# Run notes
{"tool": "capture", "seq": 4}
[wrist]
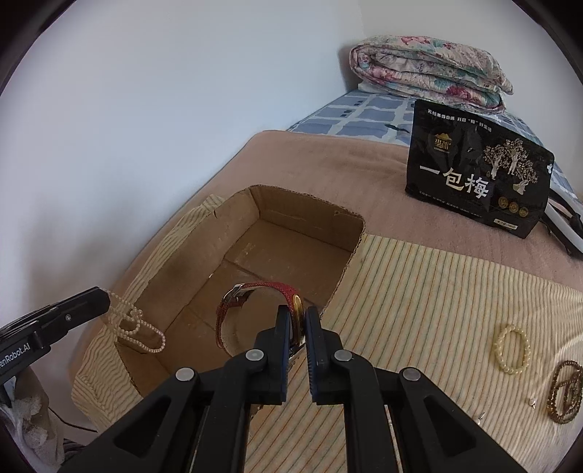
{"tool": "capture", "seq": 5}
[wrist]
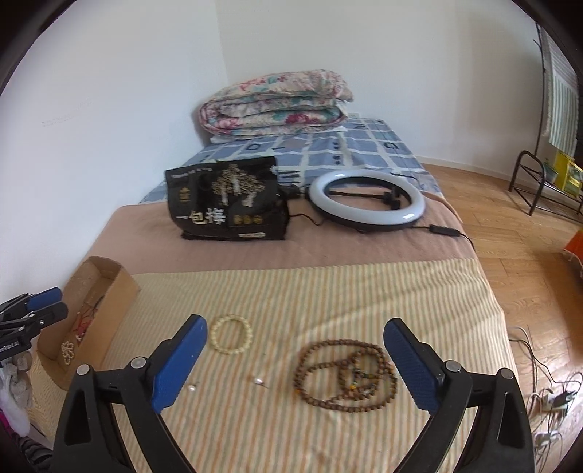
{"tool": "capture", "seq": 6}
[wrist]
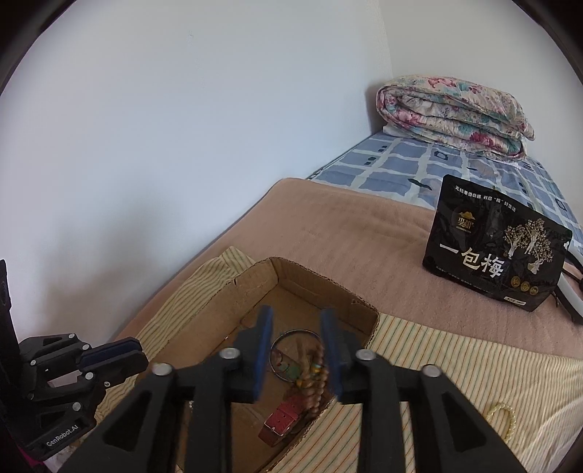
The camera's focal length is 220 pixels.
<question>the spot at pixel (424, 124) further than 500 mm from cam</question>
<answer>Yes.</answer>
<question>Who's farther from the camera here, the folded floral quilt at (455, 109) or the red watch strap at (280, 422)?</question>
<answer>folded floral quilt</answer>
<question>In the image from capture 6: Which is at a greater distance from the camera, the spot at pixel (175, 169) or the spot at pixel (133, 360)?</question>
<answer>spot at pixel (175, 169)</answer>
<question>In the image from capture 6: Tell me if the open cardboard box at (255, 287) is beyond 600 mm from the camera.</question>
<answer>No.</answer>
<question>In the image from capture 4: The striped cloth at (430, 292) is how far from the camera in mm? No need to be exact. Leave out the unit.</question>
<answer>211</answer>
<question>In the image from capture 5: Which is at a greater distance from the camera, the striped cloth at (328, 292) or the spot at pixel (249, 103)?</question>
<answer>spot at pixel (249, 103)</answer>
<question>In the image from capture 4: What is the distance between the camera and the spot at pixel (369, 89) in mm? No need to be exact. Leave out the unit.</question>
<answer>779</answer>
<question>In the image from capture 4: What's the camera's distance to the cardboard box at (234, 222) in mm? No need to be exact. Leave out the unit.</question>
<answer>289</answer>
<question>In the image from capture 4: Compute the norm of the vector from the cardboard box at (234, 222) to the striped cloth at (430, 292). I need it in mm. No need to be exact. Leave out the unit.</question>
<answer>257</answer>
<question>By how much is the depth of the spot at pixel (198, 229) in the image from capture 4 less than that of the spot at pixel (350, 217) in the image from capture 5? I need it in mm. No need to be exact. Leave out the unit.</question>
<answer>126</answer>
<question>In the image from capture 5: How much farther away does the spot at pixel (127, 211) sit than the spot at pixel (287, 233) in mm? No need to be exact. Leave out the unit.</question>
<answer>157</answer>
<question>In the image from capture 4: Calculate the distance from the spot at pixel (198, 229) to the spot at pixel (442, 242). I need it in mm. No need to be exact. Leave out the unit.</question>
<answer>310</answer>
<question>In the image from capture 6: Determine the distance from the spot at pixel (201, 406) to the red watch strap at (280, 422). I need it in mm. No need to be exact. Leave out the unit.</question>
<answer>145</answer>
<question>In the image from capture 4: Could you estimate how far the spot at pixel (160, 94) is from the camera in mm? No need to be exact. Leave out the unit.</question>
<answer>284</answer>
